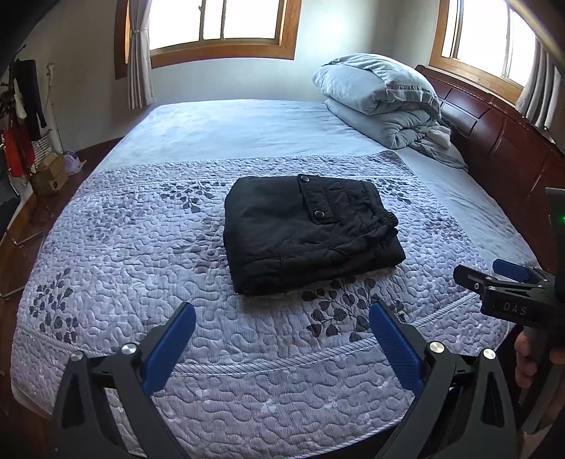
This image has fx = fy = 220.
Q: distance between the surface at <387, 246> and the surface at <249, 303> in centimetres? Answer: 26.3 centimetres
Find which of the surface at <142, 101> and the surface at <287, 67> lies farther from the camera. Answer: The surface at <287, 67>
Of the surface at <249, 303> and the surface at <319, 194>, which sits deeper in the scene? Answer: The surface at <319, 194>
What is the depth value of the surface at <387, 246> in centimetres? Answer: 36.7 centimetres
